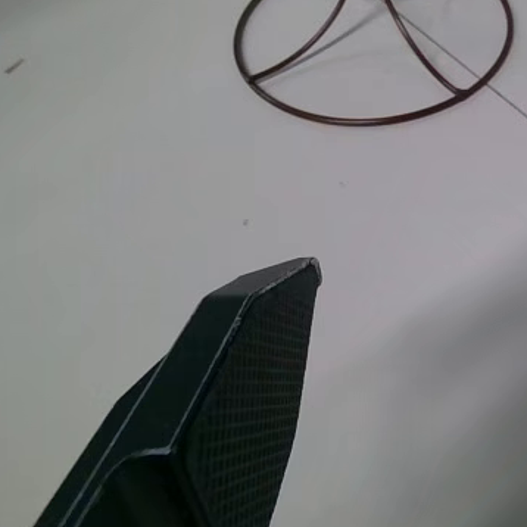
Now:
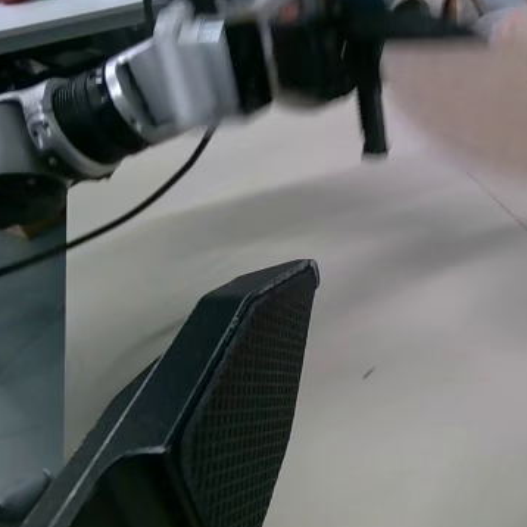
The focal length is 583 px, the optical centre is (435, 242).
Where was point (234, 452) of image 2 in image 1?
on the gripper
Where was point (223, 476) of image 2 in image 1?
on the gripper
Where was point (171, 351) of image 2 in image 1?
on the gripper
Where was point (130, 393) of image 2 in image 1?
on the gripper
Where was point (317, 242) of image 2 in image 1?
out of view
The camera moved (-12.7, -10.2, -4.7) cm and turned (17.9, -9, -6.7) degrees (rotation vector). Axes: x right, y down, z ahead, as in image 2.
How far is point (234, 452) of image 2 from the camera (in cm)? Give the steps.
Match in image 1: it moves with the camera, so can't triangulate
Estimated depth ~ 6.7 cm
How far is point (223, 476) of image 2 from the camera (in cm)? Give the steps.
Match in image 1: it moves with the camera, so can't triangulate
Estimated depth ~ 6.5 cm
